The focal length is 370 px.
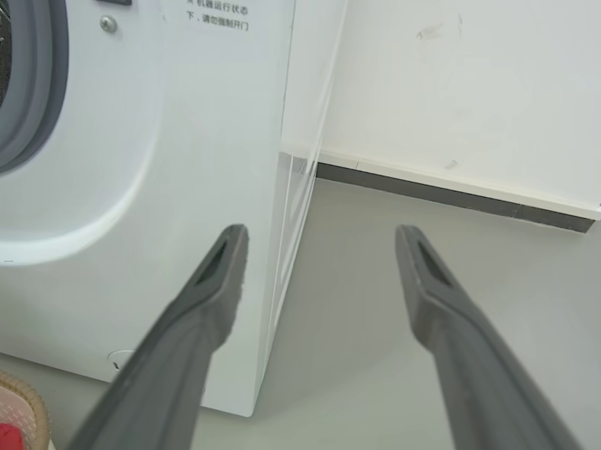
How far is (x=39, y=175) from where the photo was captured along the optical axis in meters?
0.292

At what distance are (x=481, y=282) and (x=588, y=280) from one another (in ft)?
0.835

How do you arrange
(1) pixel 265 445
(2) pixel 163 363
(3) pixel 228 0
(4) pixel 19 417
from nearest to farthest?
(2) pixel 163 363 → (3) pixel 228 0 → (4) pixel 19 417 → (1) pixel 265 445

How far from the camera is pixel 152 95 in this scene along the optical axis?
0.718ft

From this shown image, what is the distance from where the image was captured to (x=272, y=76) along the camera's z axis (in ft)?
0.612

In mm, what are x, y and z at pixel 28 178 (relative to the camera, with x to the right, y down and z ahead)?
(-213, -37, 296)

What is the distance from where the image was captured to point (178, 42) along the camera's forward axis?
0.183 m

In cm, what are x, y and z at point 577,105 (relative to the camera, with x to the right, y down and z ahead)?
(55.2, -23.9, 70.9)

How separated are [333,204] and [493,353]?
0.807 m

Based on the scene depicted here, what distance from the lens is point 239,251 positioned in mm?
104

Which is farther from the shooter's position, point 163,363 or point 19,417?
point 19,417

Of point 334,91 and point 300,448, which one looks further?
point 334,91

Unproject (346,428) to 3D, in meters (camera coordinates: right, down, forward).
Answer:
(0.061, 0.272, 0.502)

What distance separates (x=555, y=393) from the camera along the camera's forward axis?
0.552 m

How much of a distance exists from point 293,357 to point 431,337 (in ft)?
1.713

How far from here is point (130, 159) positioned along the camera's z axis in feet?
0.840

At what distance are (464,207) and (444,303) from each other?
90.8 centimetres

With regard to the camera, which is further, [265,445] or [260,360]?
[265,445]

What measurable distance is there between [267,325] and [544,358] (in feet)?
1.665

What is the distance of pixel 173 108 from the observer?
208mm

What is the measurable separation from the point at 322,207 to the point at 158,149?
0.644m

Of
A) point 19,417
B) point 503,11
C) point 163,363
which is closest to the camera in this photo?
point 163,363

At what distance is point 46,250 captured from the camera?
32.7 cm
